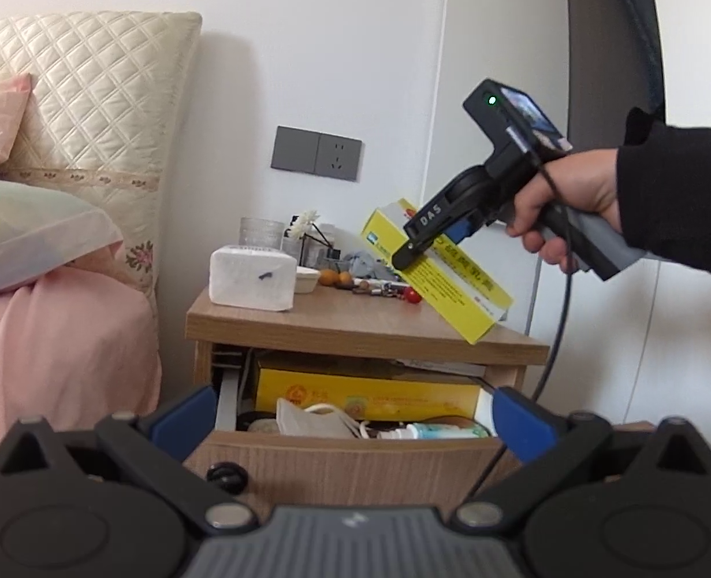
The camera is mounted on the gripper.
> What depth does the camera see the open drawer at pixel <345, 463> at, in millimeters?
Roughly 227 millimeters.
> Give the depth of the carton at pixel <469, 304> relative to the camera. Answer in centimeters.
It's 38.6 centimeters away.
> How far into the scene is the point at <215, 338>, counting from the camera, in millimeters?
I'd say 375 millimeters.
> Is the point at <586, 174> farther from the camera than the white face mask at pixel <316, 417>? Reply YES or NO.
NO
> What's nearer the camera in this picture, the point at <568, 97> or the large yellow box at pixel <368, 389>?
That's the large yellow box at pixel <368, 389>.
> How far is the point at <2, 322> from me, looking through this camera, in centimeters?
About 25.7 centimeters.
